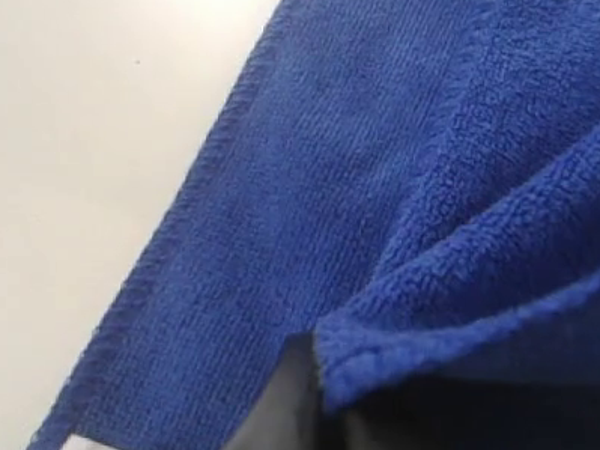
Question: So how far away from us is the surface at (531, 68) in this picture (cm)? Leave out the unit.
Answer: 16

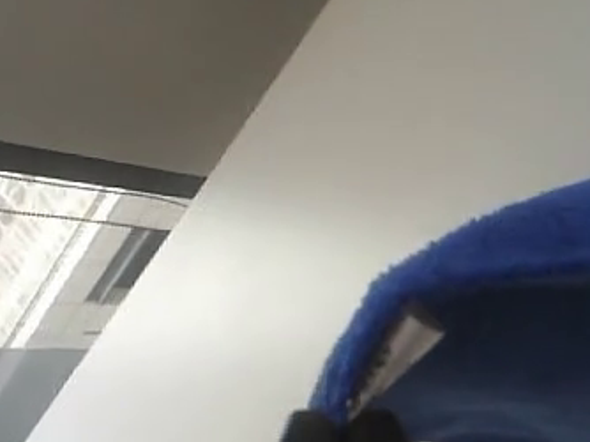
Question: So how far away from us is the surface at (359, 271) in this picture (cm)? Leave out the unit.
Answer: 60

